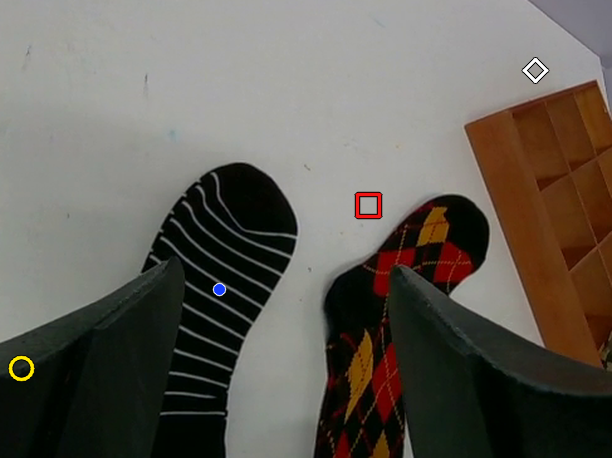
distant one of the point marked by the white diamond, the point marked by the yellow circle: The point marked by the white diamond
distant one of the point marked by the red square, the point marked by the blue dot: The point marked by the red square
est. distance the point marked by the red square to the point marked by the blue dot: 15.3cm
